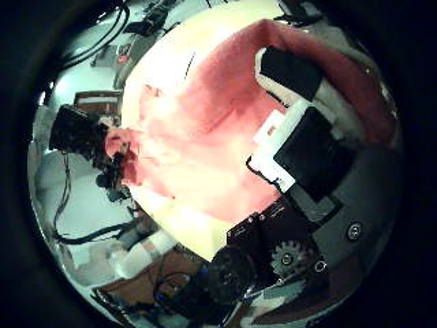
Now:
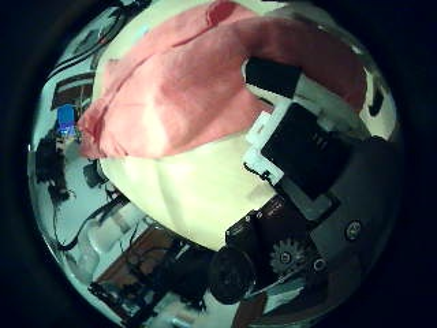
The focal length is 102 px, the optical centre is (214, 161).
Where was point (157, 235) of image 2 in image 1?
[175, 257]
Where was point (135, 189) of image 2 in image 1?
[176, 224]
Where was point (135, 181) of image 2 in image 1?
[180, 218]
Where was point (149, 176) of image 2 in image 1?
[203, 220]
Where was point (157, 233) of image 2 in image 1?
[175, 255]
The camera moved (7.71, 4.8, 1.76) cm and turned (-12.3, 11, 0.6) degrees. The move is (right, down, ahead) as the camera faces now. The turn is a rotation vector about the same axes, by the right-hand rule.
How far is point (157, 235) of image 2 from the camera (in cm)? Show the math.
Match in image 1: (175, 257)
Lens distortion: too large to triangulate
Depth ≈ 123.1 cm
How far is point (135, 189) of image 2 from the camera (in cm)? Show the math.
Match in image 1: (176, 224)
Lens distortion: too large to triangulate
Depth ≈ 26.2 cm
